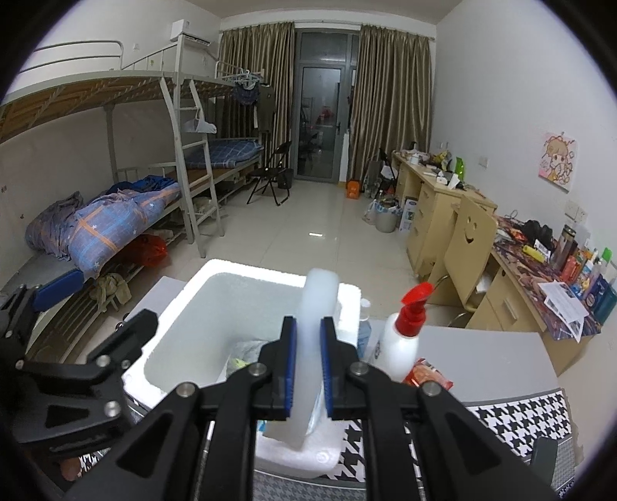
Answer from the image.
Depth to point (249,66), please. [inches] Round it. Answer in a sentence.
Point (249,66) lies at roughly 103 in from the camera.
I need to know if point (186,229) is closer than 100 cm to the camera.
No
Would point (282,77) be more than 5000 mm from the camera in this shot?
No
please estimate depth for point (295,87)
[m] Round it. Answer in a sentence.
The distance from the camera to point (295,87) is 2.87 m.
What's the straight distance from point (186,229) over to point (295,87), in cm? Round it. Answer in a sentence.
The distance from point (186,229) to point (295,87) is 271 cm.
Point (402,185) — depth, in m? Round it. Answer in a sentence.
Point (402,185) appears at a camera distance of 2.39 m.
